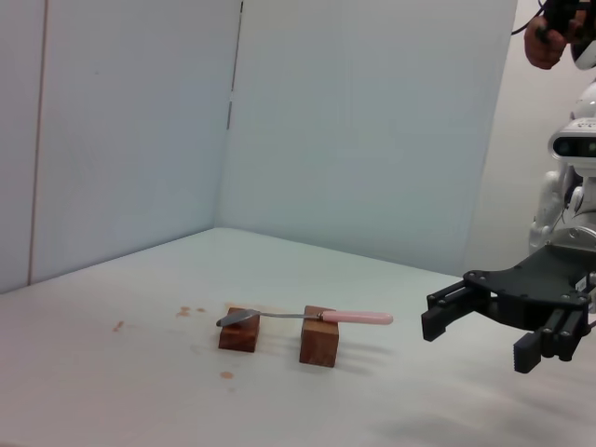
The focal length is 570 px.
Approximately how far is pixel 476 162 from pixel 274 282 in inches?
14.16

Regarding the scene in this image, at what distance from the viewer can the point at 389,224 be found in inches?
33.89

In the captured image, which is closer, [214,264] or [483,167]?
[214,264]

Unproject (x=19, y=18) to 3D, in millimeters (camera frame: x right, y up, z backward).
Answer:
(-228, 174, -478)

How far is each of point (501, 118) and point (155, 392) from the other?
1.570 metres

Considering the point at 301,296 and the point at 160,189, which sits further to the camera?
the point at 160,189

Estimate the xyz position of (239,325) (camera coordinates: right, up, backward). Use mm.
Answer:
(-44, -84, -479)

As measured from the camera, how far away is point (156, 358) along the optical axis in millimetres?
443

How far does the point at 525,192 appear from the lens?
1735mm

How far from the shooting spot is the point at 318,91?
0.856m

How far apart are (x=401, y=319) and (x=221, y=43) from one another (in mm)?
476

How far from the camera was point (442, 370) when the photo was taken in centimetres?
49.4

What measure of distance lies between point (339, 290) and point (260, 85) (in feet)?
1.213

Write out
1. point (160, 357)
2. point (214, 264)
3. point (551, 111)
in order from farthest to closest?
1. point (551, 111)
2. point (214, 264)
3. point (160, 357)

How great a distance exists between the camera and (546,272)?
383 mm

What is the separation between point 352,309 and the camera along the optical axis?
613 millimetres

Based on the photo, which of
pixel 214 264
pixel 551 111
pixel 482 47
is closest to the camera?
pixel 214 264

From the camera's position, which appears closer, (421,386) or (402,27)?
(421,386)

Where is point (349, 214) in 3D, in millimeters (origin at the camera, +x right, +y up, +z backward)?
(89, 17, -873)

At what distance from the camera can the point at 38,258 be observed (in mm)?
555

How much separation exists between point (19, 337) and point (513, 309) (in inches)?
14.21

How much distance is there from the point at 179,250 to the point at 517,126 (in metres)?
1.306

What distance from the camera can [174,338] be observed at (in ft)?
1.581
